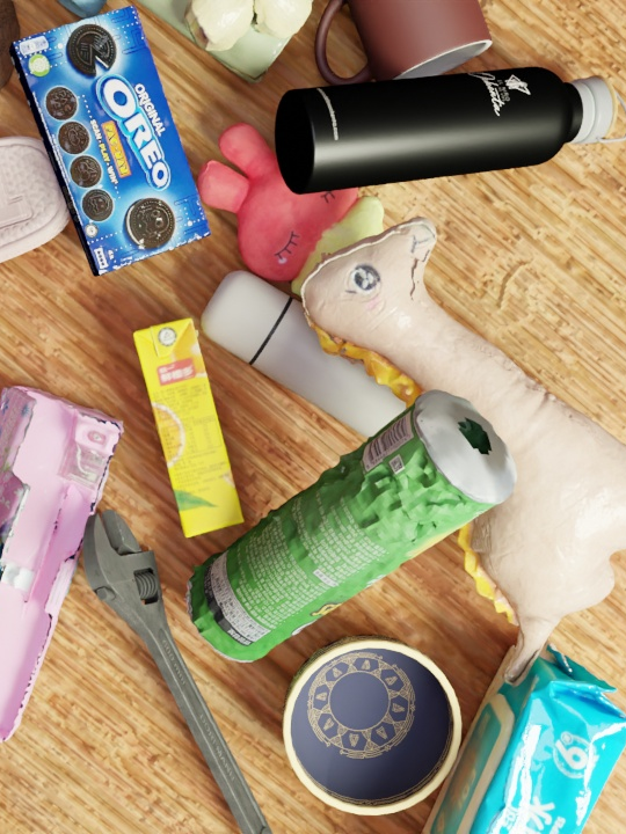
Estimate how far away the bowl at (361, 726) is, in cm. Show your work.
Opposite edges: (282, 725), (462, 725)
True size across the view ≈ 11.8 cm
Size in the image = 462 - 282 = 180 px
Focal length ≈ 1060 px
Distance = focal length × true size / size in the image = 1060 × 11.8 / 180 = 69.5 cm
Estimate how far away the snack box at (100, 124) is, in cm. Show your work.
Opposite edges: (69, 23), (149, 257)
True size across the view ≈ 15.6 cm
Size in the image = √((149 - 69)² + (257 - 23)²) = 247 px
Distance = focal length × true size / size in the image = 1060 × 15.6 / 247 = 66.9 cm
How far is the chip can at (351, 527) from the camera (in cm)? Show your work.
Opposite edges: (192, 621), (492, 426)
True size across the view ≈ 21.1 cm
Size in the image = √((492 - 192)² + (621 - 426)²) = 358 px
Distance = focal length × true size / size in the image = 1060 × 21.1 / 358 = 62.5 cm
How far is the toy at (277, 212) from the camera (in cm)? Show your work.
Opposite edges: (201, 167), (321, 240)
True size across the view ≈ 9.0 cm
Size in the image = √((321 - 201)² + (240 - 167)²) = 140 px
Distance = focal length × true size / size in the image = 1060 × 9.0 / 140 = 68.1 cm
